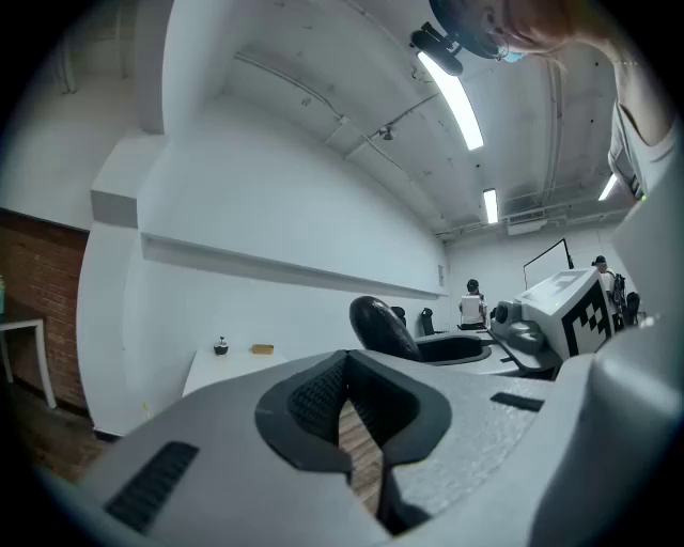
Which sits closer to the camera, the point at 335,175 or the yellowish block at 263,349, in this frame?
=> The yellowish block at 263,349 is closer to the camera.
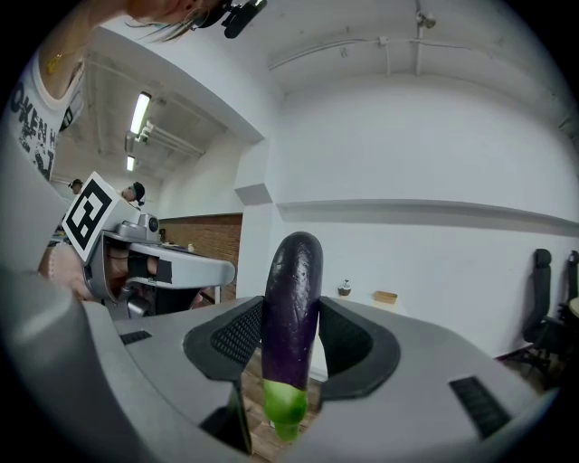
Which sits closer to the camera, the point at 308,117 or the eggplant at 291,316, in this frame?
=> The eggplant at 291,316 is closer to the camera.
